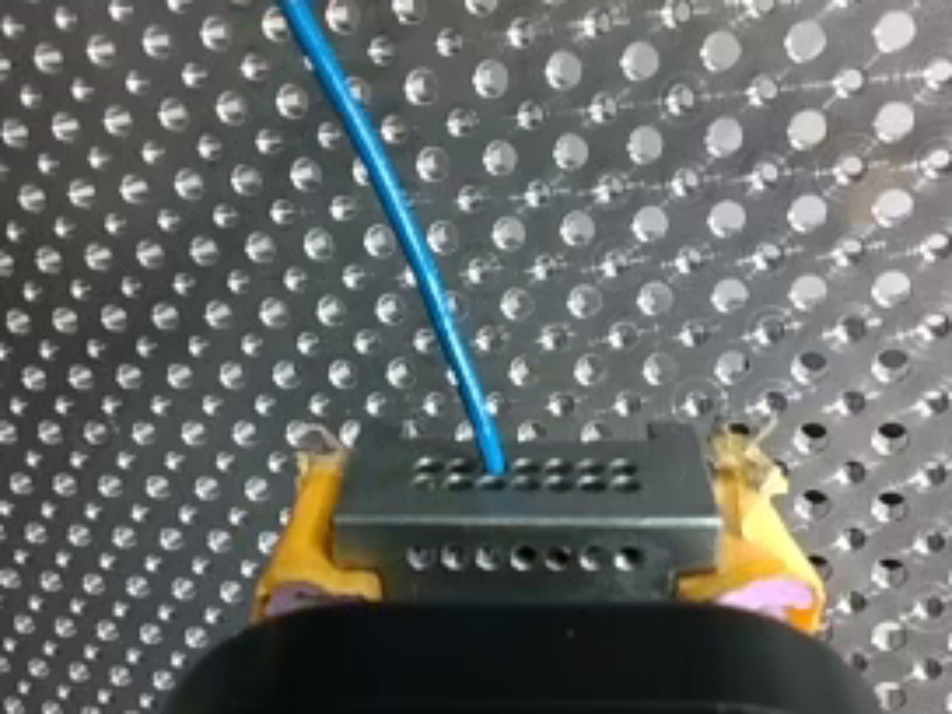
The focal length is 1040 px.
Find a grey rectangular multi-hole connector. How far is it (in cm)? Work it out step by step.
Location: (589, 526)
Endpoints: (333, 524), (714, 510)
Apparent size = √((714 − 333)² + (524 − 510)²) = 381 px
Physical size ≈ 4.3 cm
Distance from the camera = focal length × physical size / apparent size = 1040 × 4.3 / 381 = 11.7 cm
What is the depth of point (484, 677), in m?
0.081
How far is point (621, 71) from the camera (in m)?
0.267
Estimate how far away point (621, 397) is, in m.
0.301
